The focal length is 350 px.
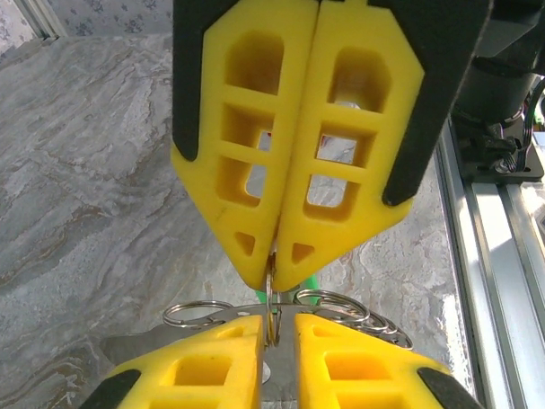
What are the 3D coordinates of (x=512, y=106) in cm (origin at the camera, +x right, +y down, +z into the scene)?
(23.6, -9.6, 34.3)

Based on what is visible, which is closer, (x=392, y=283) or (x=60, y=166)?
(x=392, y=283)

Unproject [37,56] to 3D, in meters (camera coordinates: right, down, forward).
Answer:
(-0.421, -0.265, 0.620)

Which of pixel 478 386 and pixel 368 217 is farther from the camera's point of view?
pixel 478 386

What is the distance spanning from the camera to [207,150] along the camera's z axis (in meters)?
0.07

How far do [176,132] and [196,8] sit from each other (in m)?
0.02

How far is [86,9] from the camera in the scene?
2.298ft

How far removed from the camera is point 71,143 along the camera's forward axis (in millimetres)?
447

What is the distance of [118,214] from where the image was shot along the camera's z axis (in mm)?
362

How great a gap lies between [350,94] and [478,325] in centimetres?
24.4

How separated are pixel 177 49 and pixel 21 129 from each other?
53.6cm

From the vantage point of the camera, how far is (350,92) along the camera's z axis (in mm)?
81

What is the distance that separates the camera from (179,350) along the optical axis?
0.07 metres

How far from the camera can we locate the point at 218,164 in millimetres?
76

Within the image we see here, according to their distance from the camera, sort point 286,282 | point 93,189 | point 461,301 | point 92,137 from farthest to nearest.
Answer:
point 92,137
point 93,189
point 461,301
point 286,282

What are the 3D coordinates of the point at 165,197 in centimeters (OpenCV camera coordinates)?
(-11.2, -0.8, 36.9)

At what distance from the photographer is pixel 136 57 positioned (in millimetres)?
569

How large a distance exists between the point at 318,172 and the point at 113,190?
364mm

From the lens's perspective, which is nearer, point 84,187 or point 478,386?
point 478,386

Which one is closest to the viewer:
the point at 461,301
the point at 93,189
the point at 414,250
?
the point at 461,301

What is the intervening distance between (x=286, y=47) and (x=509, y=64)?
1.082ft

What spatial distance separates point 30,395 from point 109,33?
710 millimetres

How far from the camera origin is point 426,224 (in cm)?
31.1
